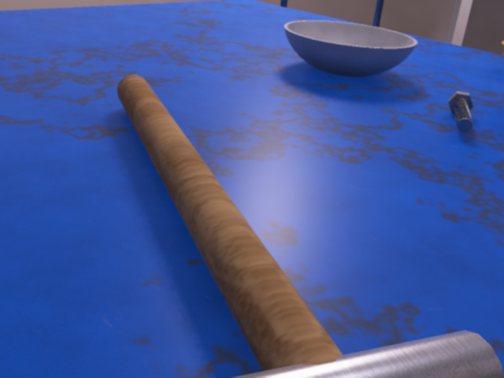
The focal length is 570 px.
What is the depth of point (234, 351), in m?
0.207
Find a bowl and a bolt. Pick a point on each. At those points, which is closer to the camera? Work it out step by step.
Bowl: at (345, 54), depth ≈ 55.8 cm
Bolt: at (461, 110), depth ≈ 47.1 cm
Comparison: 47.1 < 55.8
Closer to the camera: bolt
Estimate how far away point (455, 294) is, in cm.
25.4
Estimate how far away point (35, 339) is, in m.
0.203
